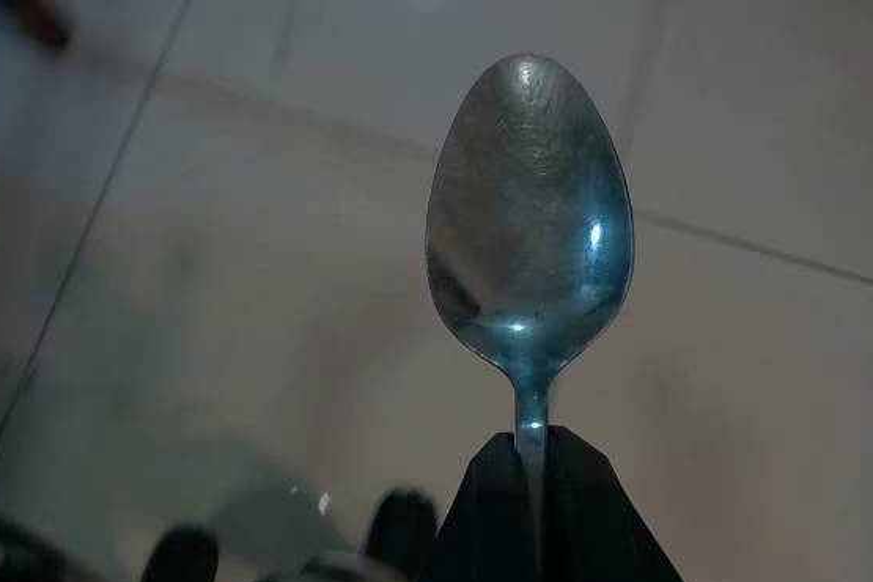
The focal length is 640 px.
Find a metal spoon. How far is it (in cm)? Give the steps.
Location: (532, 236)
Opposite edges: (434, 306), (620, 306)
Size in pixels = 620 − 434 = 186 px
Actual size ≈ 3.8 cm
Distance = focal length × actual size / size in pixels = 640 × 3.8 / 186 = 13.1 cm
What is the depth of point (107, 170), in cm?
85.2
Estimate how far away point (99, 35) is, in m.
0.875
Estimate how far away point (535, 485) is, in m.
0.093
